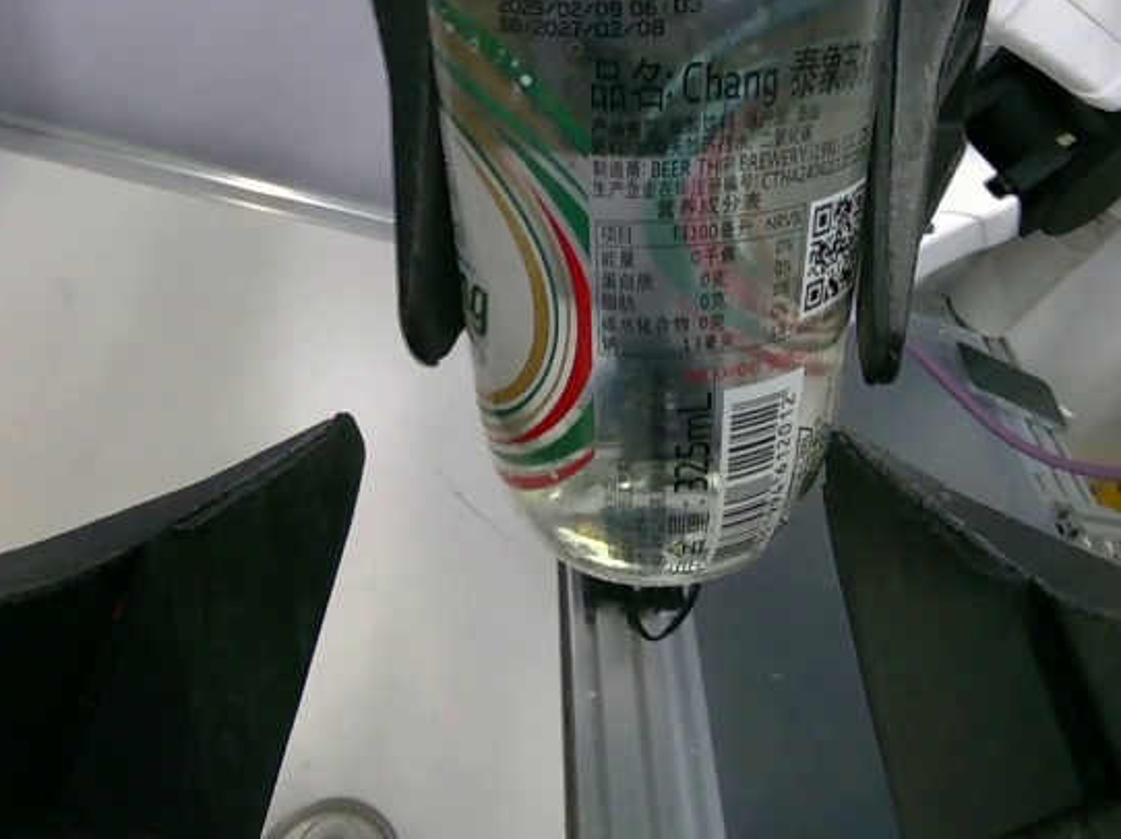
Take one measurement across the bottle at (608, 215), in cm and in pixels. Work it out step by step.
True size ≈ 5.6 cm
Edges: (453, 215), (859, 215)
Size in the image = 859 - 453 = 406 px
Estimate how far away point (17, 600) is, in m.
0.068
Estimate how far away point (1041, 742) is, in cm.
7.2
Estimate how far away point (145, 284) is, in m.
0.551
